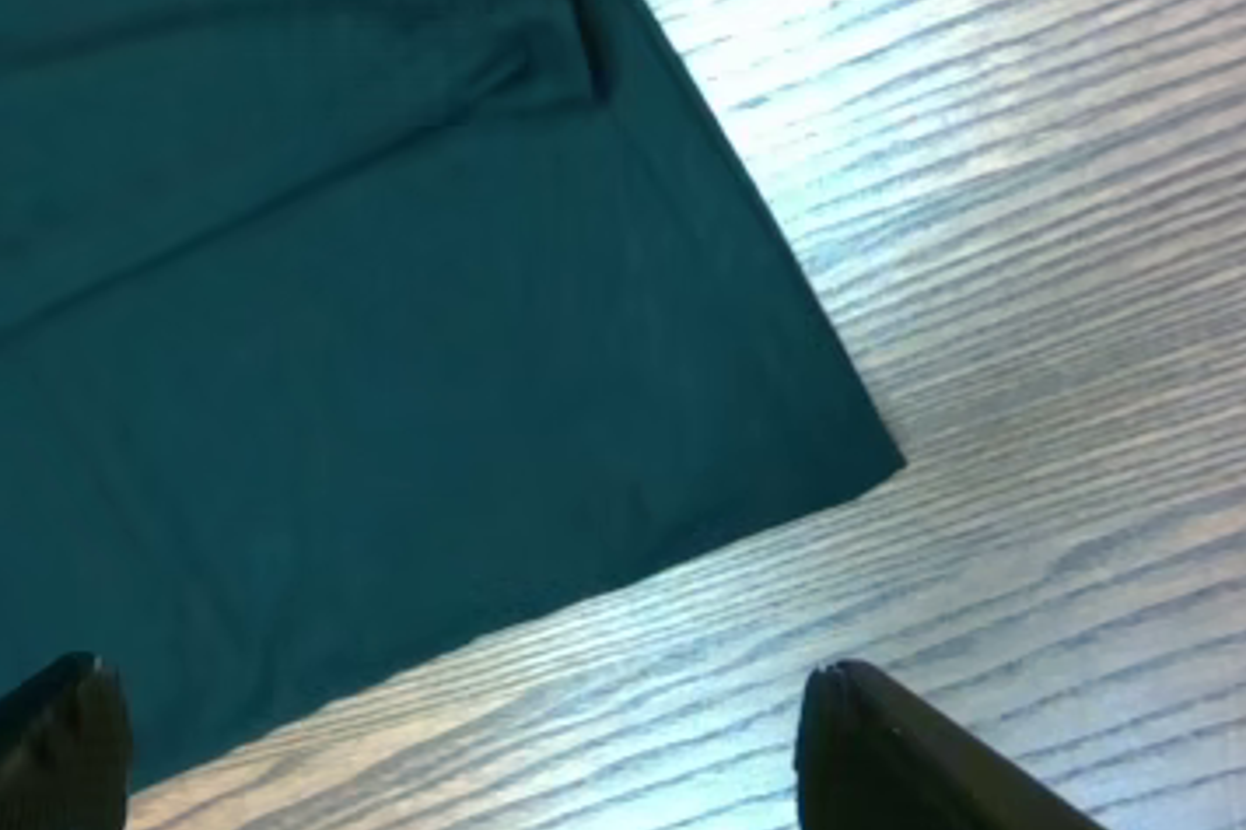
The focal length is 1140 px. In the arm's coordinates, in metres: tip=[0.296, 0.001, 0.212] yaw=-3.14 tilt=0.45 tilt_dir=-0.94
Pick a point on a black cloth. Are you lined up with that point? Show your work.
Black cloth: pixel (131, 278)
Where the gripper would land: (686, 378)
Gap right in the picture ≈ -0.172 m
Gap up in the picture ≈ 0.023 m
Picture right, in the arm's axes = (cos(yaw), sin(yaw)) = (cos(-3.14), sin(-3.14)) = (-1.000, -0.002)
Picture up, in the arm's axes = (-sin(yaw), cos(yaw)) = (0.002, -1.000)
Move = gap right * picture right + gap up * picture up = -0.172 * (-1.000, -0.002) + 0.023 * (0.002, -1.000) = (0.172, -0.023) m
New position = tip + move = (0.296, 0.001) + (0.172, -0.023) = (0.468, -0.022) m
Distance to move = sqrt(0.172^2 + (-0.023)^2) = 0.174 m
Lined up (within 0.02 m)? 0.174 >= 0.02, so no
